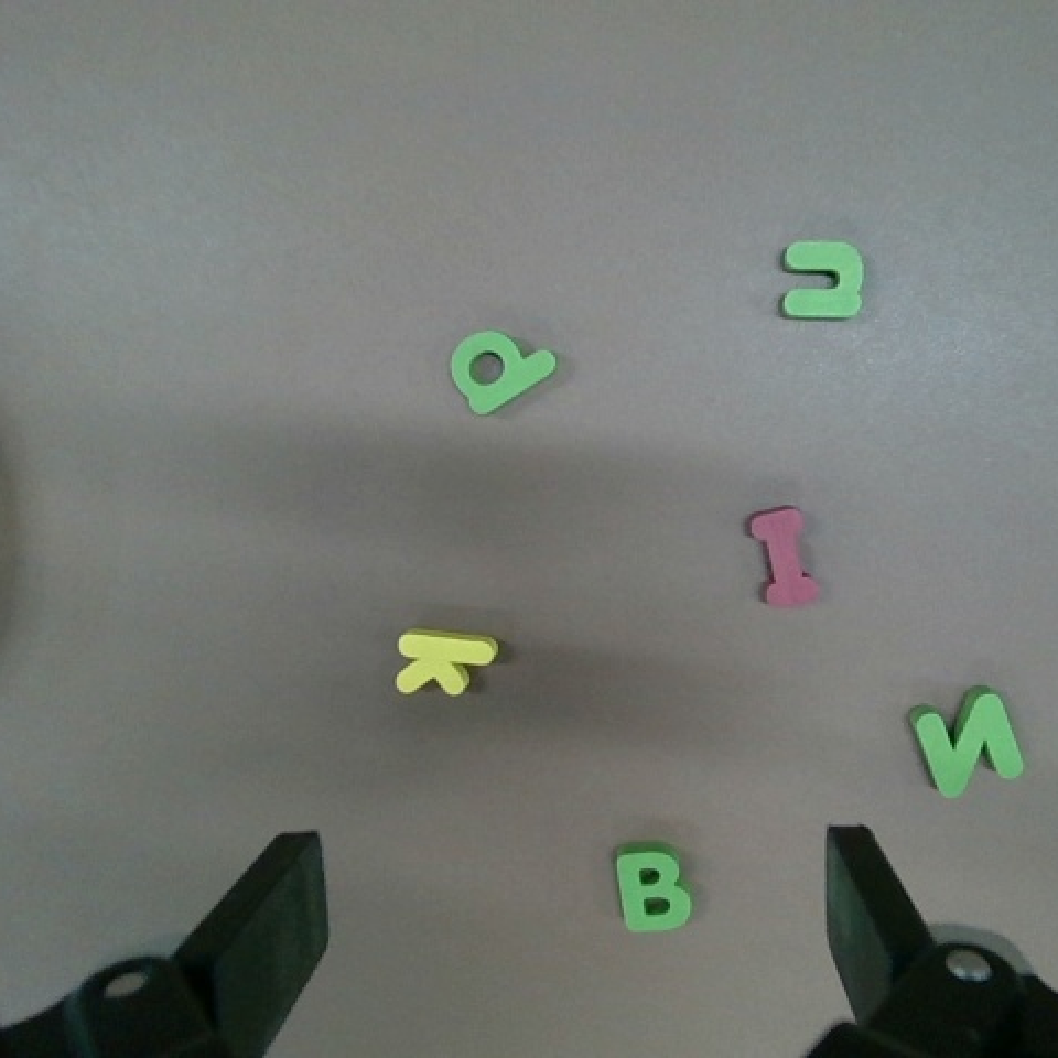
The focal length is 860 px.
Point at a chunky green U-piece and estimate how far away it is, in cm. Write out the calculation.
Pixel: (836, 258)
Edges: (823, 241), (823, 318)
Apparent size = 318 - 241 = 77 px
True size ≈ 2.4 cm
Distance = focal length * true size / apparent size = 860 * 2.4 / 77 = 26.8 cm
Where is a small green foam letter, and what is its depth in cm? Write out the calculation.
Pixel: (984, 721)
Edges: (925, 755), (1011, 727)
Apparent size = sqrt((1011 - 925)^2 + (755 - 727)^2) = 90 px
True size ≈ 3.0 cm
Distance = focal length * true size / apparent size = 860 * 3.0 / 90 = 28.7 cm
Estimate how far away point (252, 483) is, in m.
0.30
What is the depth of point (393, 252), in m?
0.28
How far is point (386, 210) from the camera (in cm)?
28.2
